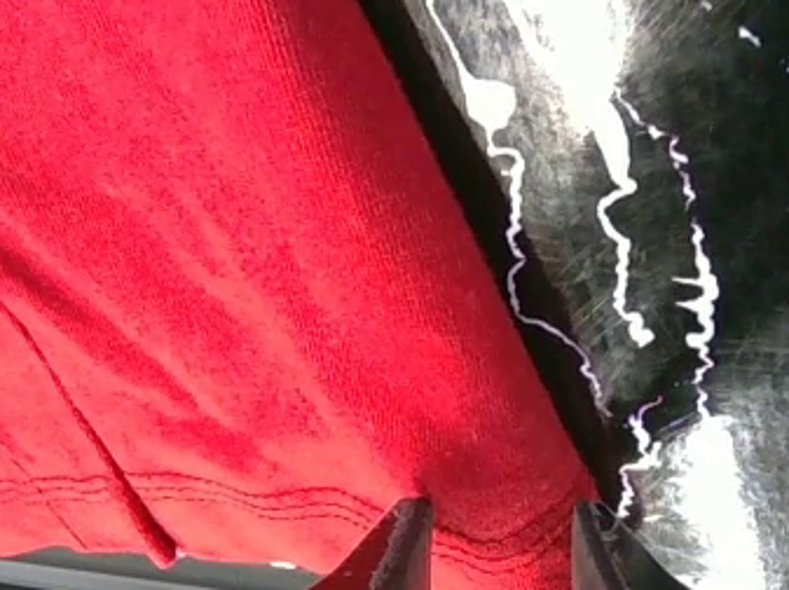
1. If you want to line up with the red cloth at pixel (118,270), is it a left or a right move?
left
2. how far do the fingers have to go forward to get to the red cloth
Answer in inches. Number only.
1.4
